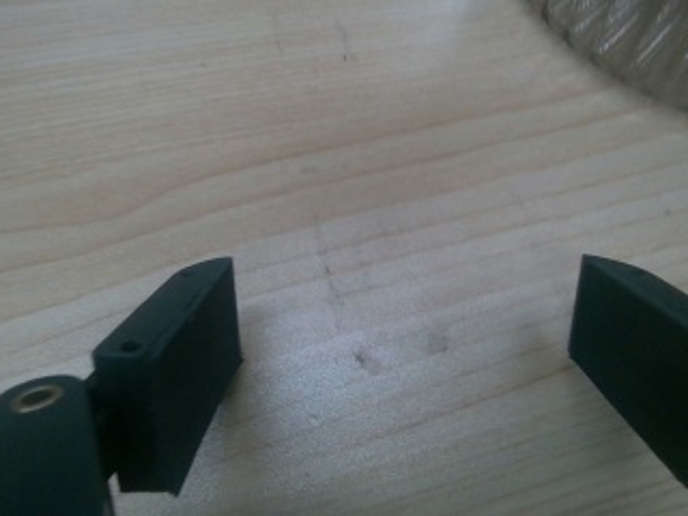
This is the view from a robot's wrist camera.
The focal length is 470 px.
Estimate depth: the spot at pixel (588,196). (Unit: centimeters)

I'd estimate 12.5 centimeters.

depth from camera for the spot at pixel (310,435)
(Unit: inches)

3.9 inches.

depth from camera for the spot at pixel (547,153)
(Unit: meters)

Looks like 0.131 meters.

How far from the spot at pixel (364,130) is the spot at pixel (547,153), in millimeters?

Looks like 53 millimeters.

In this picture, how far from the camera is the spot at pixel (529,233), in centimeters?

Close to 12.0 centimeters.

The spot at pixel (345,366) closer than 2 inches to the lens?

No

